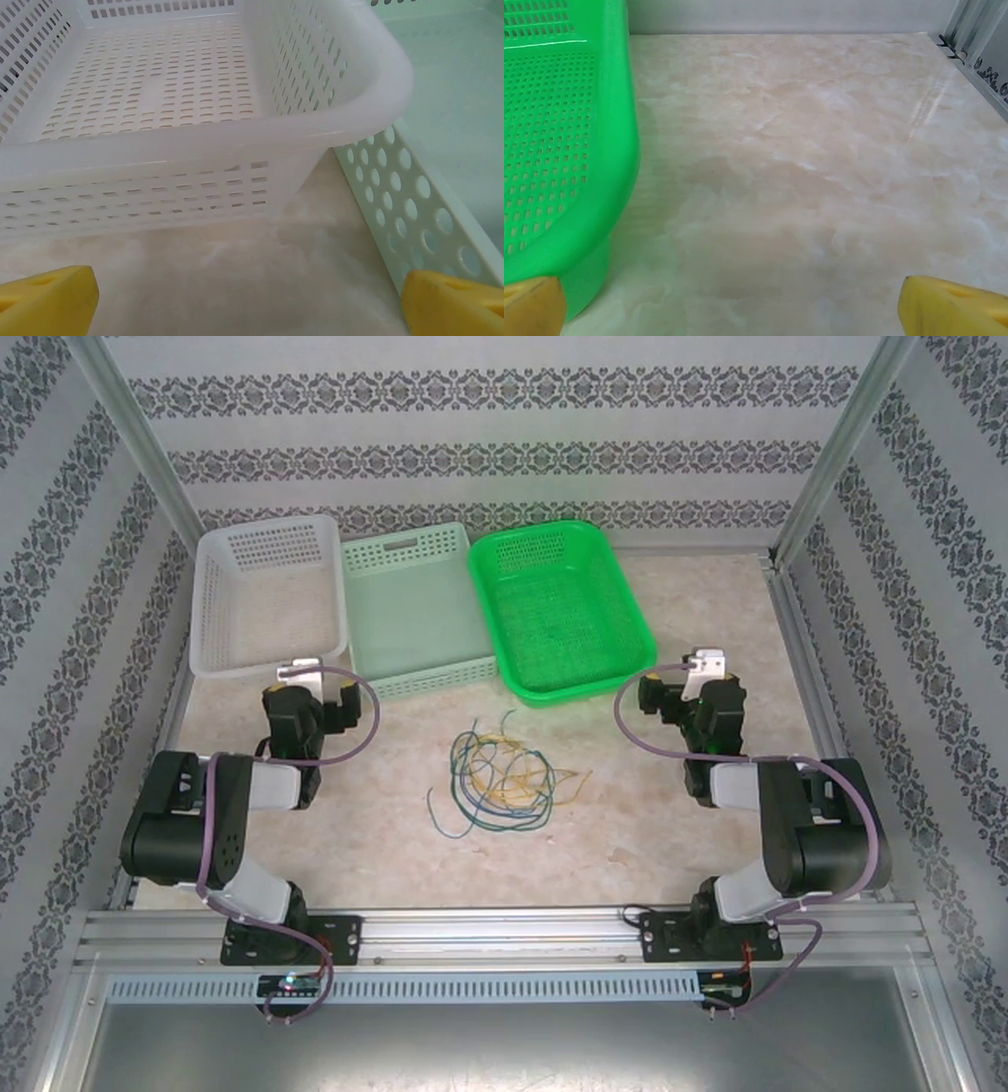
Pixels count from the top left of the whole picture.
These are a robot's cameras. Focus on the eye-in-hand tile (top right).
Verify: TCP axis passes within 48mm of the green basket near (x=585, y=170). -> no
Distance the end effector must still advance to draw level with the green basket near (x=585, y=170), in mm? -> 148mm
